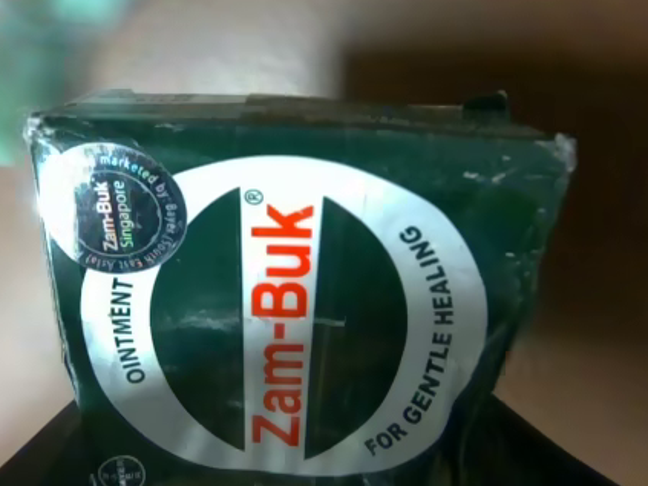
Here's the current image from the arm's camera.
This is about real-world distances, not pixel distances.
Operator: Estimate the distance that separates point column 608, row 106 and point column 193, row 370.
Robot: 3 inches
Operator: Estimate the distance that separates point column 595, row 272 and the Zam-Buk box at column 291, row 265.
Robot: 3 inches
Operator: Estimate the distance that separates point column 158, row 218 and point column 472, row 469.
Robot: 2 inches
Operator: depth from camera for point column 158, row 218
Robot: 2 inches
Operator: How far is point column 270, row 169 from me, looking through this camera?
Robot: 2 inches
